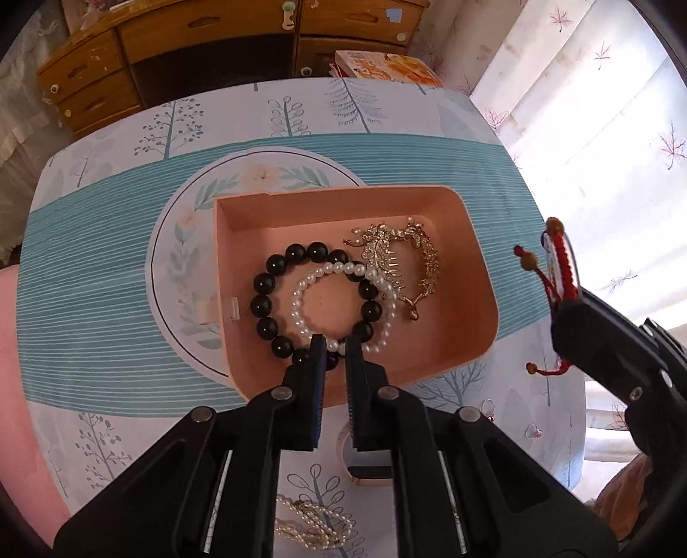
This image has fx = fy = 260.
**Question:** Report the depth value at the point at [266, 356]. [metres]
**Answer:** approximately 0.164 m

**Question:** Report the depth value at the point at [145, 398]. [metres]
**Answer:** approximately 0.141 m

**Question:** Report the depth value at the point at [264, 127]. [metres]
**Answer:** approximately 0.228 m

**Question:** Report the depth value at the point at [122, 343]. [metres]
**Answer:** approximately 0.149 m

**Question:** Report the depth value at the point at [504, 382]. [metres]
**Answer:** approximately 0.189 m

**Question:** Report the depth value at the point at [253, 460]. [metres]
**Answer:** approximately 0.043 m

